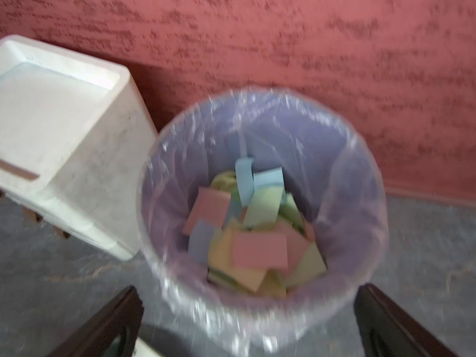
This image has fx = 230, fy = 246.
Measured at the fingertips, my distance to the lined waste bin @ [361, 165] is 204 mm.
